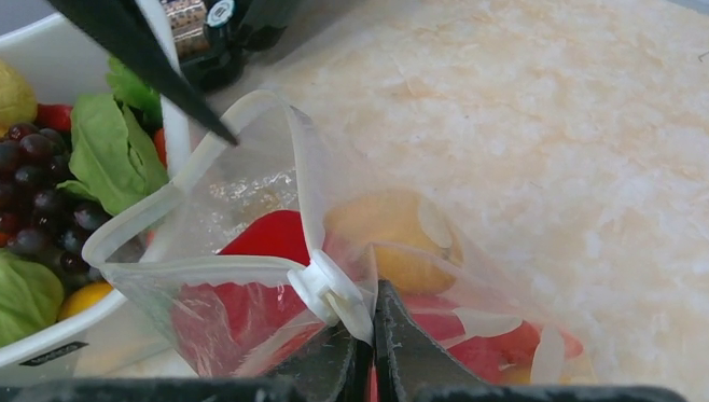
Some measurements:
- In this picture, how far from the camera is point 128,96, in m? Number only.
= 0.443
- How far back from the lens is point 625,370, in m? Number only.
= 0.330
- As seen in the photo, which lies farther from the camera: point 619,114 or point 684,238?
= point 619,114
- Tell me whether point 31,27 is closer to the camera than point 300,56. Yes or no?
= yes
- How much distance separates the camera from point 675,259, in m? Number only.
= 0.359
- I'd like to know the distance between point 625,370 and point 675,259. In m, please. Number only.
= 0.103
